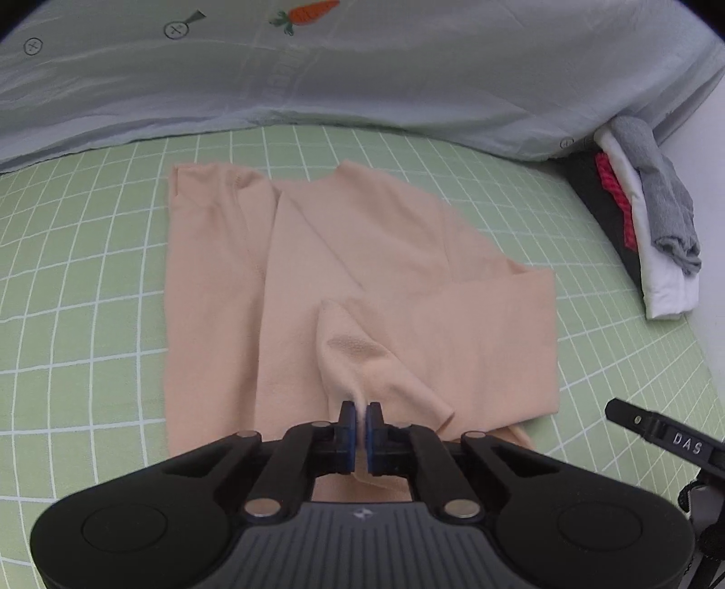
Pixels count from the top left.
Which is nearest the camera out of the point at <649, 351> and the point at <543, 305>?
The point at <543, 305>.

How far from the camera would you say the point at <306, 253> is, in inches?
Approximately 9.1 inches.

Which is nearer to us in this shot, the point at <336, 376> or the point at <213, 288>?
The point at <336, 376>.

